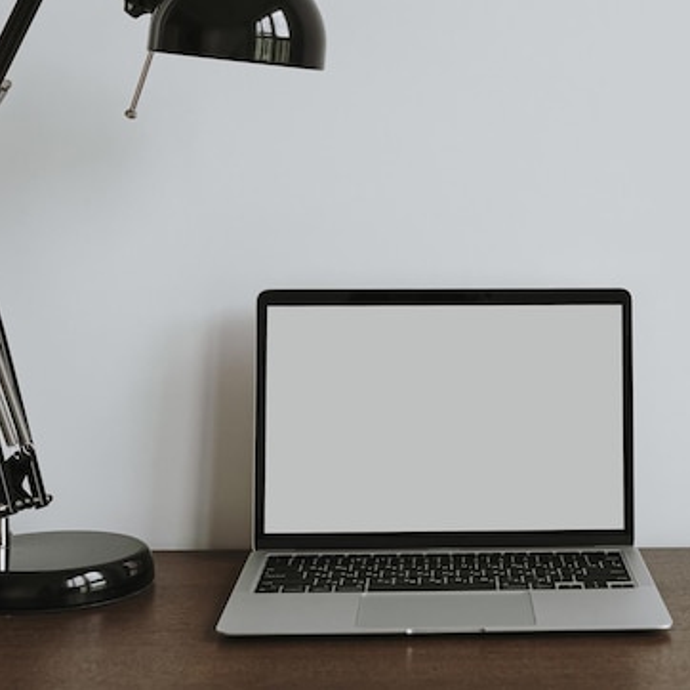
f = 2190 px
<question>Find the true width of the laptop at (443,466). Use m. No need to be exact.</question>
<answer>around 0.3 meters</answer>
<question>How far is the laptop at (443,466) located from the laptop keyboard at (441,572) (m)? No need to be exact.</question>
<answer>around 0.1 meters</answer>
<question>Along its longest axis, how long is the laptop keyboard at (441,572) (m)? No need to be exact.</question>
<answer>around 0.3 meters</answer>
